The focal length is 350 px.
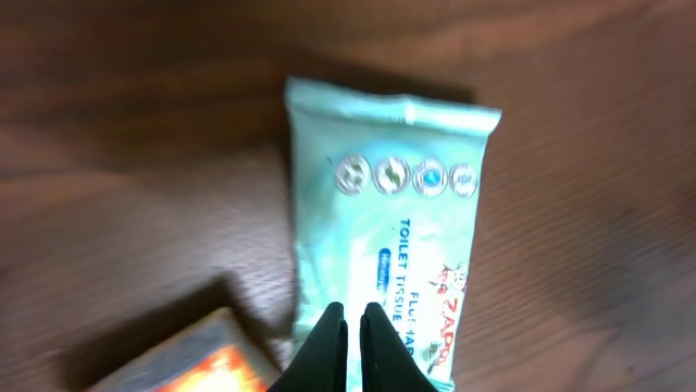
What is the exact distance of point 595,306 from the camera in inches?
8.33

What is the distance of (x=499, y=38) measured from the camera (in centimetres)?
15.5

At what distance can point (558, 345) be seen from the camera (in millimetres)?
210

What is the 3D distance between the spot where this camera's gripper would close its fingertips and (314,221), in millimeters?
44

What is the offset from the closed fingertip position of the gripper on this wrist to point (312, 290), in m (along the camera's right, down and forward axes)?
(-0.014, 0.003, 0.043)

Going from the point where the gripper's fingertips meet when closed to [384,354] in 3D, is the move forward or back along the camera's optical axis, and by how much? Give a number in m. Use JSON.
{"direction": "back", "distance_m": 0.028}

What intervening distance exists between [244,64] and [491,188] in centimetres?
12.4

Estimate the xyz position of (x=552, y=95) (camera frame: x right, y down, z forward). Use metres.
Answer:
(0.098, -0.049, 0.170)

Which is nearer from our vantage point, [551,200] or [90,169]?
[90,169]

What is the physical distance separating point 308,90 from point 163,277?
91 millimetres

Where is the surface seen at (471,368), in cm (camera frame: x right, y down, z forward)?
(6.7, 9.5, 19.4)

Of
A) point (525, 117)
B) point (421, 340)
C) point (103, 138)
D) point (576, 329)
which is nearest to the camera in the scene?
point (103, 138)

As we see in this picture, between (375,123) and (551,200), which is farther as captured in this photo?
(551,200)

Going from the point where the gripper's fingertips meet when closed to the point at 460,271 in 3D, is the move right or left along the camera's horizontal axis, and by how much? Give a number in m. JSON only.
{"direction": "right", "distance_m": 0.045}

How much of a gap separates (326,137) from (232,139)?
0.123ft

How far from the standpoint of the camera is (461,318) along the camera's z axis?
18.5 centimetres

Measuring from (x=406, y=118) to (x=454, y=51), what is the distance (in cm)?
4.6

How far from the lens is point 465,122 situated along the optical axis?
13.7 centimetres

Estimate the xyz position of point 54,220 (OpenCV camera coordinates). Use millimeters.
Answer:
(-104, 8, 123)

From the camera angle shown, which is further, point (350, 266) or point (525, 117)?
point (525, 117)

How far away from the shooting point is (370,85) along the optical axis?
0.472 feet

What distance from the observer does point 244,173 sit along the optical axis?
138 millimetres

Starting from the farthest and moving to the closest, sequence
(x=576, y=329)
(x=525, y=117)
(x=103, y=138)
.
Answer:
(x=576, y=329)
(x=525, y=117)
(x=103, y=138)

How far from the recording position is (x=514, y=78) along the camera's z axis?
0.531 ft

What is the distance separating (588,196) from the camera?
19.1 centimetres

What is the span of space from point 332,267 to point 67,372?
0.111m
